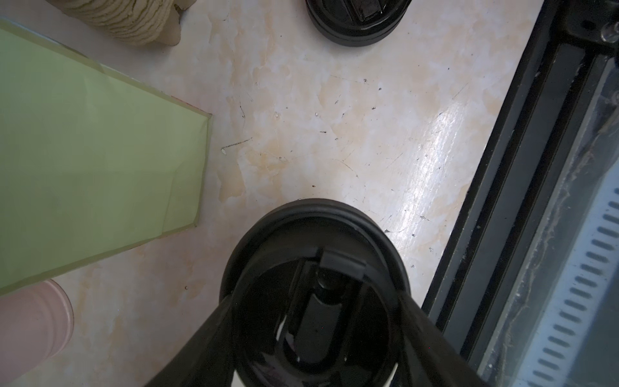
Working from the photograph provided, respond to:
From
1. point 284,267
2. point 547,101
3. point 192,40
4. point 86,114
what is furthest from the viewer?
point 192,40

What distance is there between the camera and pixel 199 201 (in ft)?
0.729

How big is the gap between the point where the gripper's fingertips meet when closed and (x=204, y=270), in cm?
18.2

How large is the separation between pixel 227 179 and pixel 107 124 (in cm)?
11.0

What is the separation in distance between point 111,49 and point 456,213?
0.386 m

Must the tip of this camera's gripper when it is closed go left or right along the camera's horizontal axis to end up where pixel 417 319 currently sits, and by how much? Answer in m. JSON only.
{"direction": "right", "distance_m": 0.035}

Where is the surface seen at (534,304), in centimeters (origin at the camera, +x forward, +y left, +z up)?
(19.4, -19.8, -10.1)

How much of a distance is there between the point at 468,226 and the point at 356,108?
0.147 metres

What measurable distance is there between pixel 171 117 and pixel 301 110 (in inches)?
4.34

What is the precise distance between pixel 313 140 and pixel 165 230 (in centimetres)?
14.9

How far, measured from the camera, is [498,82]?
19.4cm

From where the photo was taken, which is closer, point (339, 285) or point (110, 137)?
point (339, 285)

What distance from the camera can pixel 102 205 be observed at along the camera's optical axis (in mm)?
125

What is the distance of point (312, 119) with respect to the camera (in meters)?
0.212

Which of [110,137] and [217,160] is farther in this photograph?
[217,160]

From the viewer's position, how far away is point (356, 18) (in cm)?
18.3

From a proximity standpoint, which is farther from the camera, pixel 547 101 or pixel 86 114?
pixel 547 101

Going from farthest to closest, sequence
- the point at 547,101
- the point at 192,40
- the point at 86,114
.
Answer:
the point at 192,40, the point at 547,101, the point at 86,114

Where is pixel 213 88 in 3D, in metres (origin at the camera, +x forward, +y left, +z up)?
(0.221, 0.102, 0.092)

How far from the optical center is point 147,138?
0.483 ft

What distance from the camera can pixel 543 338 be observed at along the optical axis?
0.638 ft

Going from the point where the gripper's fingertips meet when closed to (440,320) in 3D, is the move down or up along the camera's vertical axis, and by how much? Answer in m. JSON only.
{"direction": "down", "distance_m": 0.070}

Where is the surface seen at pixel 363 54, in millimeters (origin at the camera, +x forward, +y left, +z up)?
(204, -48, 115)

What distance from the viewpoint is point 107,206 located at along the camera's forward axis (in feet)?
0.421

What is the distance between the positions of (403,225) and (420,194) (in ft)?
0.106

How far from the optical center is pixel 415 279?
0.209 meters

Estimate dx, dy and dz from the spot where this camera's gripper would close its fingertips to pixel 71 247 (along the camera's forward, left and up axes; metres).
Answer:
(0.022, 0.129, 0.019)
